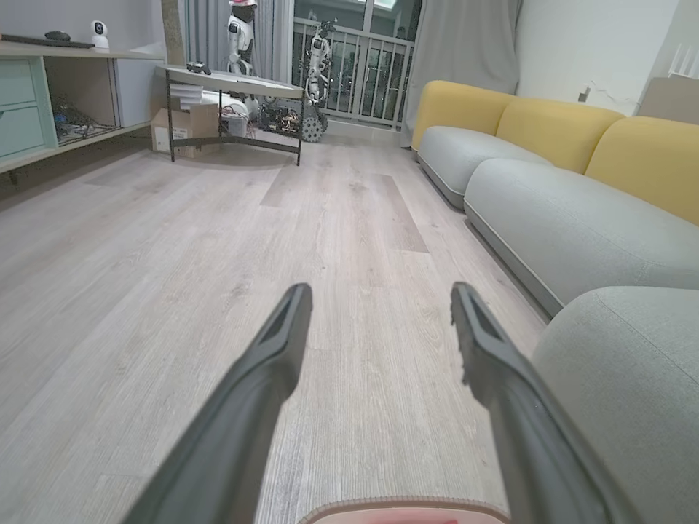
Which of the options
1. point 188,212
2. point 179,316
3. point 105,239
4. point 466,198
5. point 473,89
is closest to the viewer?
point 179,316

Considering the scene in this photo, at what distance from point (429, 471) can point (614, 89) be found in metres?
2.413

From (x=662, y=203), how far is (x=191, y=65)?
97.79 inches

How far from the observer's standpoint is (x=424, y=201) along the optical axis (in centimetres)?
199.6

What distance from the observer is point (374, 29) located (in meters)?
3.390

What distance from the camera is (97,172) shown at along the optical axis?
1.702 meters

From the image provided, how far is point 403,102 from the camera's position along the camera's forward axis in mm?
3612

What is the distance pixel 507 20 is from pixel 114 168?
3.363 m

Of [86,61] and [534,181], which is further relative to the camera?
[86,61]

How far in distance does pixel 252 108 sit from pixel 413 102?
4.958 ft

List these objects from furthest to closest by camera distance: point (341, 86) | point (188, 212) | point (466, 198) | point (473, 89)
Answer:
point (341, 86) → point (473, 89) → point (466, 198) → point (188, 212)

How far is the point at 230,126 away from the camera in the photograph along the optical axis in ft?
8.518

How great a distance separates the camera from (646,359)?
1.467 feet

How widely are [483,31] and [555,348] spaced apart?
3501mm

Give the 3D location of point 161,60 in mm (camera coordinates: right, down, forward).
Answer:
(-1011, -1085, 1968)

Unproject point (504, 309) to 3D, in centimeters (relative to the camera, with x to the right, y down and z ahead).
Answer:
(49.3, 15.3, 110.1)

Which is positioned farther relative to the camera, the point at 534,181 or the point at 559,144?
the point at 559,144

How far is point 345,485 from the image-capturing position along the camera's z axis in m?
0.588

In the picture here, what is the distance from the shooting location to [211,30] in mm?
2937

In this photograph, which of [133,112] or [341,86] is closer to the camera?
[133,112]

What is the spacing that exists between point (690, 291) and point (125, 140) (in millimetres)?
2718

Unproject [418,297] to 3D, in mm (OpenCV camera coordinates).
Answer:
(214, 110, 1107)

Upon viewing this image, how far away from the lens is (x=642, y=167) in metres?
1.361
